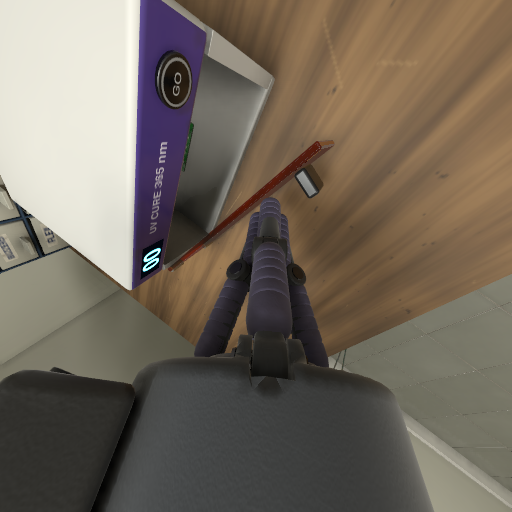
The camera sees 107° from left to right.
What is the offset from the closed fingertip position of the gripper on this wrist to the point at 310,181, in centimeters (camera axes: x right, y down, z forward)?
(2.3, -2.1, -2.0)

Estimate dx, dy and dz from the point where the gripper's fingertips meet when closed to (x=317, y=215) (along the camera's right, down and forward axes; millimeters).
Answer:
(47, -14, 41)

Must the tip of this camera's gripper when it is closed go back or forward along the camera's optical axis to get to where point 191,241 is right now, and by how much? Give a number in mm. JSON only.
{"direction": "forward", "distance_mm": 75}

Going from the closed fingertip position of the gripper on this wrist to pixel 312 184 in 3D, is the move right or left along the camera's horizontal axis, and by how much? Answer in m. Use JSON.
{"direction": "right", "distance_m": 0.024}

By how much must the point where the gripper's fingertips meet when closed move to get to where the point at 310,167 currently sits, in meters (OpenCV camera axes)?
(0.025, -0.033, -0.011)

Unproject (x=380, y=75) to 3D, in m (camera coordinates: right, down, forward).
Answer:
(0.076, -0.110, 0.114)

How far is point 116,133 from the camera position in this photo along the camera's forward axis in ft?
0.25

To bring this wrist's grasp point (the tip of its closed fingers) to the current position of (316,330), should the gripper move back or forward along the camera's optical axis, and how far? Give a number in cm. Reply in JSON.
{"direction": "back", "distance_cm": 3.9}

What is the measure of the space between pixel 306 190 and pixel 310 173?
1.0cm

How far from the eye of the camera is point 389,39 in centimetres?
10.6

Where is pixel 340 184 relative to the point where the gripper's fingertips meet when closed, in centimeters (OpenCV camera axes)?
(5.9, -3.5, 2.2)

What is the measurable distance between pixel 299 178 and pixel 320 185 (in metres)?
0.02

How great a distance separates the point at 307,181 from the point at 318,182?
0.47 inches

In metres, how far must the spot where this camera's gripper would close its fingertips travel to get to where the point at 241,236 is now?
0.09

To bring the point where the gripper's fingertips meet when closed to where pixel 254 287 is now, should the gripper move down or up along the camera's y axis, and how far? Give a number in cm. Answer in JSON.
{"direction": "down", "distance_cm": 3.2}

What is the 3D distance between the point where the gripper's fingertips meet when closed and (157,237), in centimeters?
7.9

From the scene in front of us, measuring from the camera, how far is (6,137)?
111 millimetres

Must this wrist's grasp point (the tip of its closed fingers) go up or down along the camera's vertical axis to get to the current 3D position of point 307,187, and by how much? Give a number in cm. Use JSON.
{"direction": "up", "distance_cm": 1.8}

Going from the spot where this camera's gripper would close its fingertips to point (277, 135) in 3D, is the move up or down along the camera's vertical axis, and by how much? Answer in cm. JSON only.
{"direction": "up", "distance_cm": 7.5}

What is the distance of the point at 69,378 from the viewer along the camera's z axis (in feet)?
0.12
